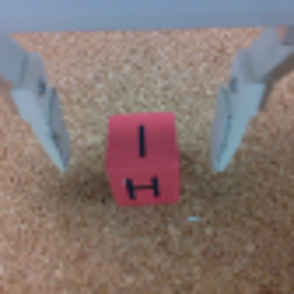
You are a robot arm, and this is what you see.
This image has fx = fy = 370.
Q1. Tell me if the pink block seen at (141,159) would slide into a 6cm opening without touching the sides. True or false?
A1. True.

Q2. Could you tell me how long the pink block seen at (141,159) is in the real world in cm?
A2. 4.7cm.

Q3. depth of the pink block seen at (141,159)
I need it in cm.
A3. 17.1cm.

